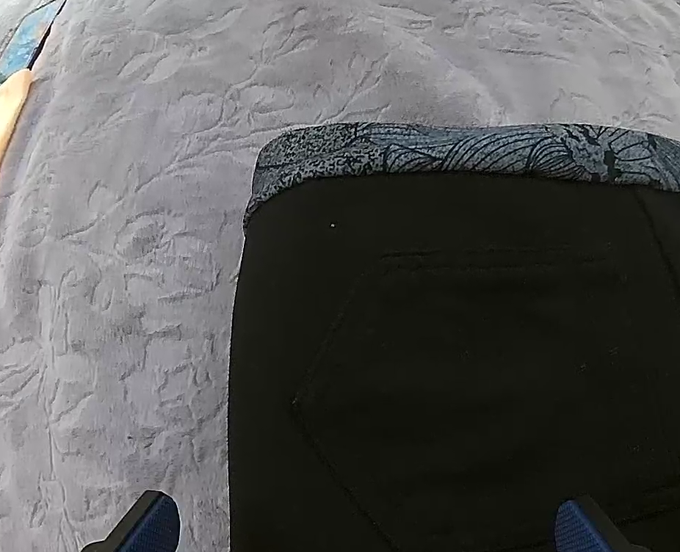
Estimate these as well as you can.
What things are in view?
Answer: A black garment with a patterned blue-grey band, a pale grey textured cover, two blue-and-black gripper tips, and bits of blue and peach items at the left edge.
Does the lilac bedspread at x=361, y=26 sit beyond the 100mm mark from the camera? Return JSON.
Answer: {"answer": true}
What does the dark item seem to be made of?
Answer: It seems to be made of black fabric with stitched seams.
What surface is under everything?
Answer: It is a soft, pale grey cover with a raised leafy pattern, probably on a bed.
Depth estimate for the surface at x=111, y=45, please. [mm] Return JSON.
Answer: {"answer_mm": 263}
